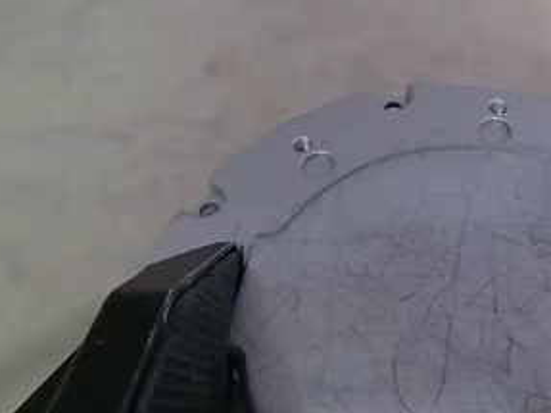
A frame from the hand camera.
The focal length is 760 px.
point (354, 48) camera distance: 15.4 cm
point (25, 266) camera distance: 13.4 cm
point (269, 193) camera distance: 11.1 cm
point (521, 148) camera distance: 10.5 cm
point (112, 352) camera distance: 7.4 cm
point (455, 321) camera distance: 9.2 cm
